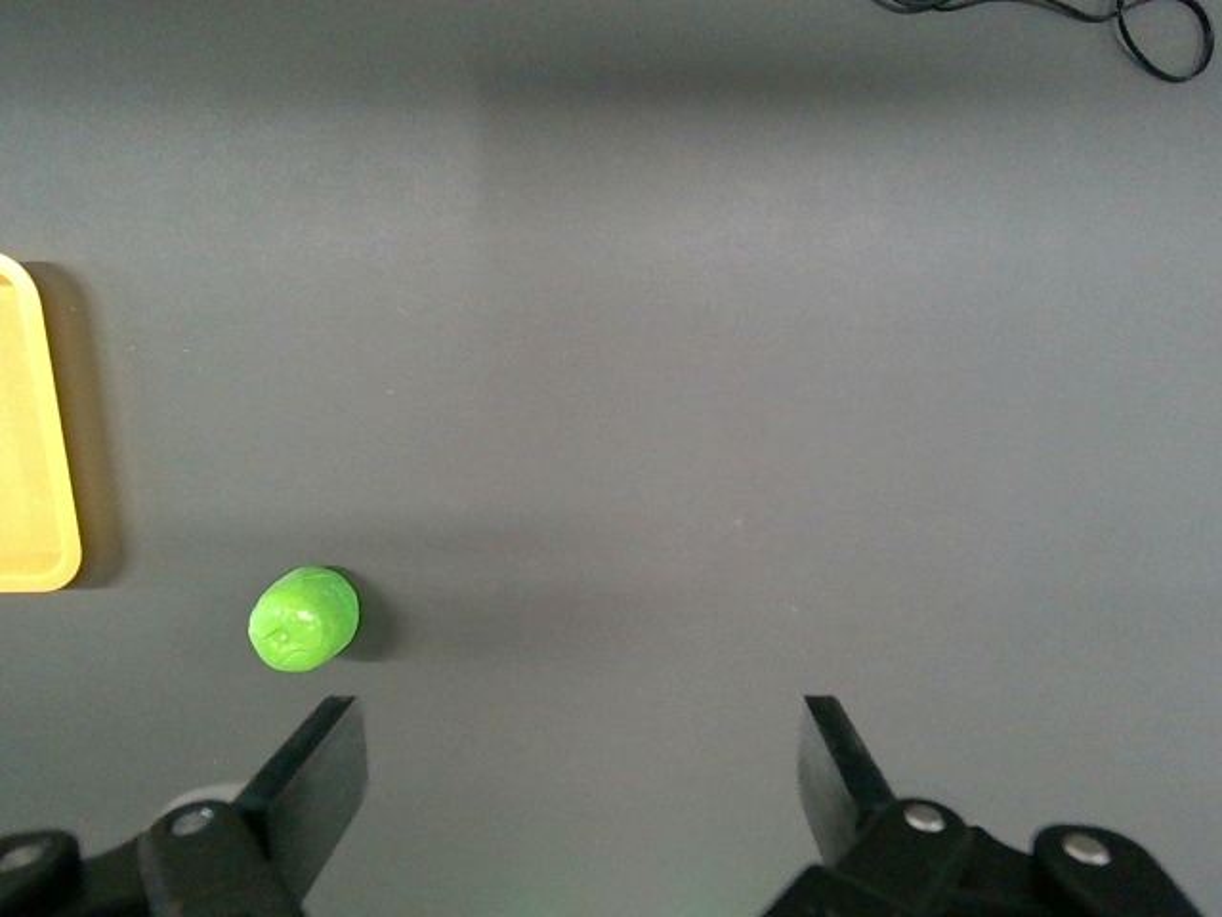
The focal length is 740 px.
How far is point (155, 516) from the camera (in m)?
0.604
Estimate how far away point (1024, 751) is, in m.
0.621
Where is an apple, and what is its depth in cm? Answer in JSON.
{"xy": [306, 618], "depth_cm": 54.9}
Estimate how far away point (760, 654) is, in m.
0.611
